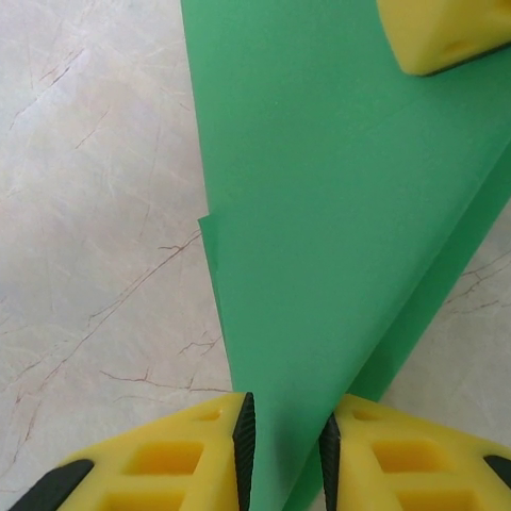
Is the paper at pixel (x=342, y=192) at a distance of less than 90 mm from the tips of the gripper fingers? Answer yes or no.
Yes
